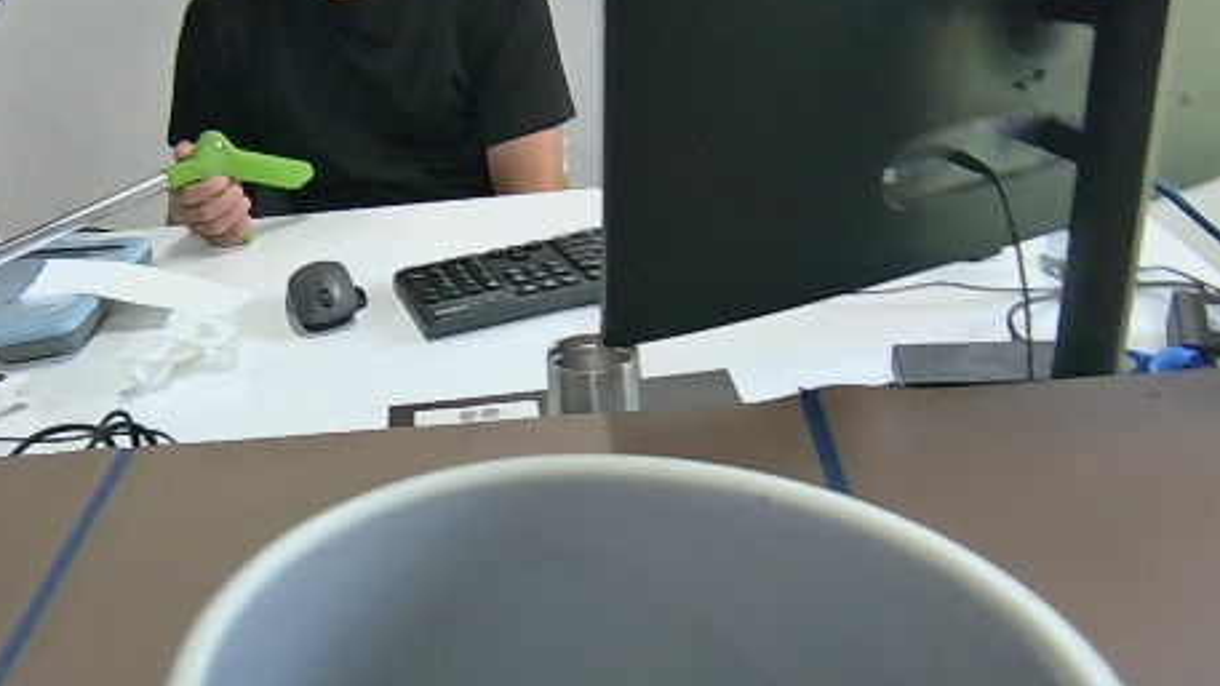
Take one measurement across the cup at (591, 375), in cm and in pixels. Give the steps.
True size ≈ 5.4 cm
Opposite edges: (548, 375), (639, 375)
Size in pixels = 639 - 548 = 91 px
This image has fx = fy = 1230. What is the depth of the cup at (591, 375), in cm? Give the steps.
Distance from the camera = focal length · true size / size in pixels = 1230 · 5.4 / 91 = 73.0 cm
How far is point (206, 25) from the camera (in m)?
1.484
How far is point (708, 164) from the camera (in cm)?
67.2
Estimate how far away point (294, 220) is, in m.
1.370
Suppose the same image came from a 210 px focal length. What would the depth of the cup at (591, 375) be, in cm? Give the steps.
Distance from the camera = focal length · true size / size in pixels = 210 · 5.4 / 91 = 12.5 cm
